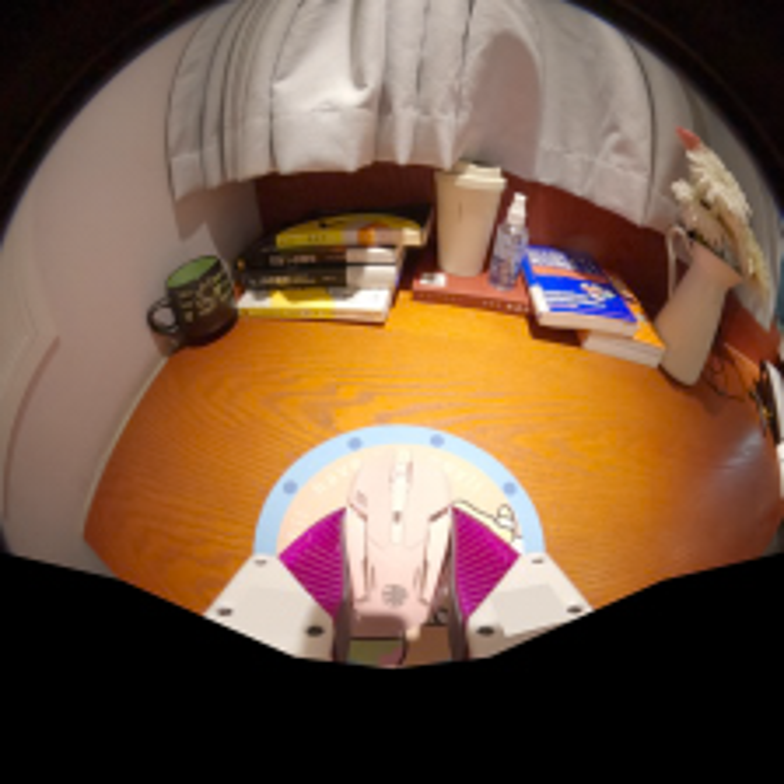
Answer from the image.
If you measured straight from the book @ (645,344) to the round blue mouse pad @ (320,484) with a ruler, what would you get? The distance is about 430 mm.
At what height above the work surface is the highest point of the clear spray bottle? Its top is 152 mm up.
